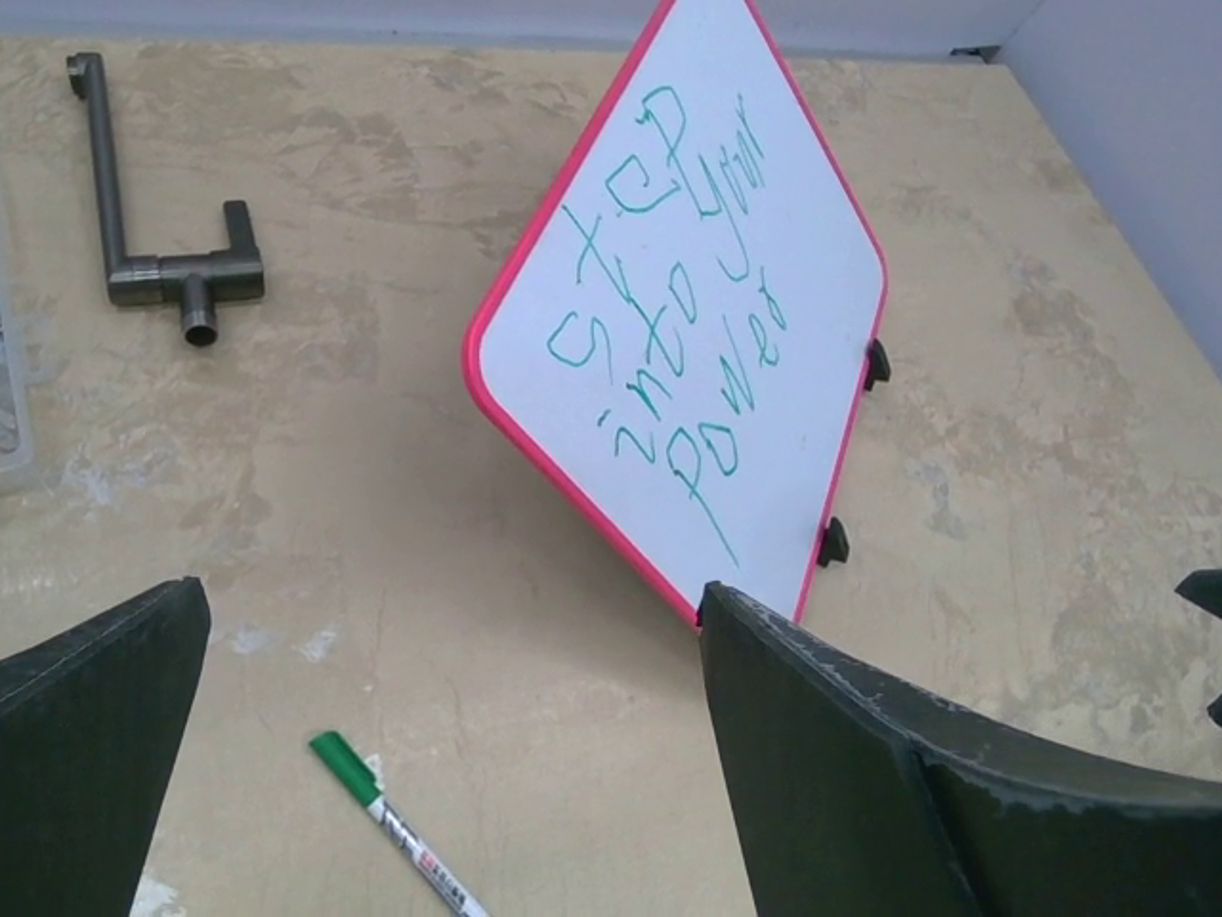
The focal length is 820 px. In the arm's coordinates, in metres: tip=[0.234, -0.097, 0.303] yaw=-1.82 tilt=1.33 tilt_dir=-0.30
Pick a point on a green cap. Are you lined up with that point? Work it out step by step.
Green cap: at (329, 746)
Where the gripper would land if it went straight down: (347, 786)
Gap right in the image: about -0.010 m
Gap up in the image: about 0.019 m
Image right, in the arm's axes = (cos(yaw), sin(yaw)) = (cos(-1.82), sin(-1.82)) = (-0.247, -0.969)
Image up, in the arm's axes = (-sin(yaw), cos(yaw)) = (0.969, -0.247)
Move = gap right * image right + gap up * image up = -0.010 * (-0.247, -0.969) + 0.019 * (0.969, -0.247) = (0.021, 0.005) m
Goal = tip + move = (0.234, -0.097) + (0.021, 0.005) = (0.255, -0.092) m
Length of the move = sqrt(0.021^2 + 0.005^2) = 0.022 m
Lined up (within 0.02 m)? 0.022 >= 0.02, so no
